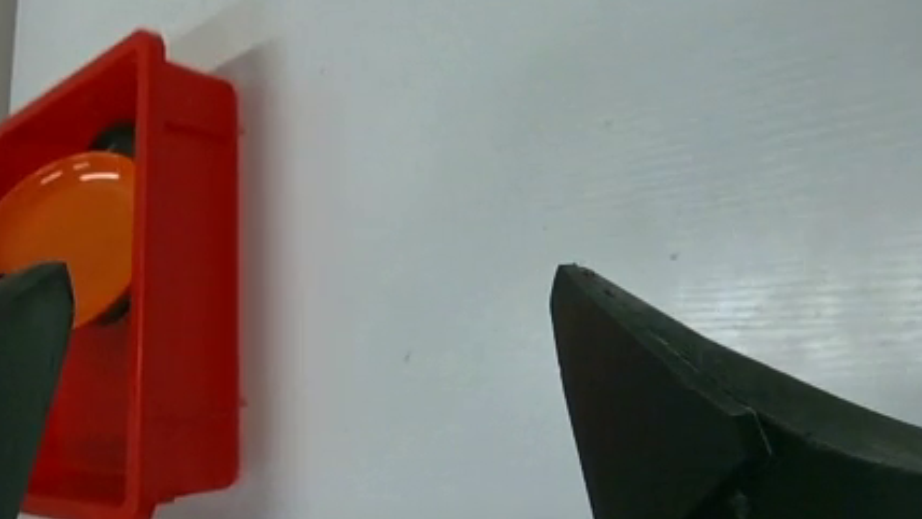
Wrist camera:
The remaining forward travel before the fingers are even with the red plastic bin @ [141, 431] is 0.103m.
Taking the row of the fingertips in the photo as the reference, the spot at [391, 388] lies below it.
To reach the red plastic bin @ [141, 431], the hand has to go left.
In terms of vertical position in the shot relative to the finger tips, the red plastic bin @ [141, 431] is further down.
